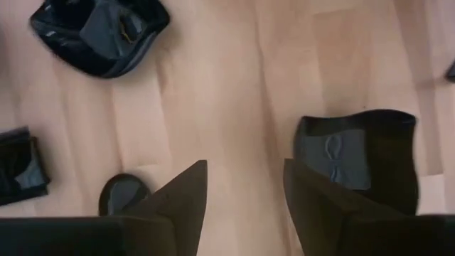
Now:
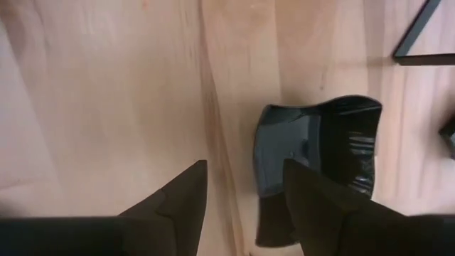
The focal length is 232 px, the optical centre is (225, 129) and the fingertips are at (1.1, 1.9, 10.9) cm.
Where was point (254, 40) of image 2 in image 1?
[300, 73]
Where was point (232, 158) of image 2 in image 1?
[283, 159]
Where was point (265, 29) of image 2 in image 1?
[309, 65]
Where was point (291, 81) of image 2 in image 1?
[334, 101]
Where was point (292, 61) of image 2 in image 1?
[335, 87]
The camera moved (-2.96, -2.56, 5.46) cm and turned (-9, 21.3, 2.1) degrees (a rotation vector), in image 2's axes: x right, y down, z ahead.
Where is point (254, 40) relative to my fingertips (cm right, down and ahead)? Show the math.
Same point in image 1: (300, 73)
Lens distortion: small
With the camera's turn undone = (300, 73) rotated by (9, -21.3, -2.1) degrees = (210, 35)
Parallax in x = 210 - 254 = -44 px
Pixels from centre = 210 - 225 = -15 px
Depth = (focal length × move right - pixels from centre × move ahead) / parallax = (232 × (-2.96) - (-15) × 5.46) / (-44) = (-686.72 - (-81.9)) / (-44) = -604.82 / (-44) = 13.7 cm
Right of the camera = (x - centre x) × depth / focal length = (254 - 225) × 13.7 / 232 = 1.7 cm
Down from the camera = (y - centre y) × depth / focal length = (40 - 129) × 13.7 / 232 = -5.3 cm
From the fingertips = (right, down, depth) - fingertips = (1.7, -5.3, 13.7) - (1.1, 1.9, 10.9) = (0.6, -7.2, 2.8) cm
Between the fingers? no
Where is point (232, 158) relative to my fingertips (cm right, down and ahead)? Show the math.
Same point in image 1: (283, 159)
Lens distortion: small
With the camera's turn undone = (283, 159) rotated by (9, -21.3, -2.1) degrees = (196, 121)
Parallax in y = 121 - 158 = -37 px
Pixels from centre = 121 - 129 = -8 px
Depth = (focal length × move down - pixels from centre × move ahead) / parallax = (232 × (-2.56) - (-8) × 5.46) / (-37) = (-593.92 - (-43.68)) / (-37) = -550.24 / (-37) = 14.9 cm
Right of the camera = (x - centre x) × depth / focal length = (232 - 225) × 14.9 / 232 = 0.4 cm
Down from the camera = (y - centre y) × depth / focal length = (158 - 129) × 14.9 / 232 = 1.9 cm
From the fingertips = (right, down, depth) - fingertips = (0.4, 1.9, 14.9) - (1.1, 1.9, 10.9) = (-0.7, 0.0, 4.0) cm
Between the fingers? no
